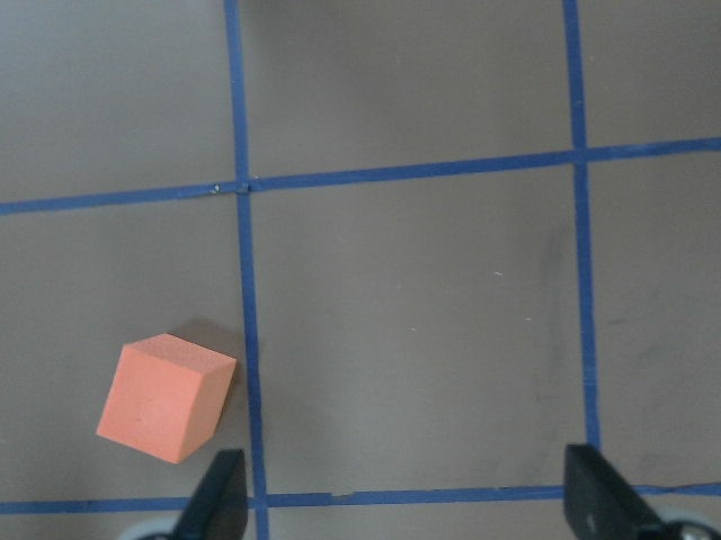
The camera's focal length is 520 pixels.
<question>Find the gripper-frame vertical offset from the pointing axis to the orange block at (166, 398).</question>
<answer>0.041 metres down</answer>
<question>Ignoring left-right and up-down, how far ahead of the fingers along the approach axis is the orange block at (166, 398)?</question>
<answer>approx. 0.168 metres</answer>
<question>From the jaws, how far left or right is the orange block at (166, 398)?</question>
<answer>0.139 metres left</answer>
